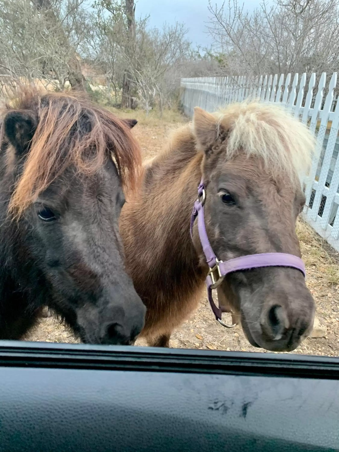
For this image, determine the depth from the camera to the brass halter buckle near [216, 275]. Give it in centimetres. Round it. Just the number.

72

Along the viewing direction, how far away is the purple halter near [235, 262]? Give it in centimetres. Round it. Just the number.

67

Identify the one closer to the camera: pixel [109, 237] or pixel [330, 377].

pixel [330, 377]

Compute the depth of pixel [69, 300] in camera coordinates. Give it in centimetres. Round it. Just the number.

66

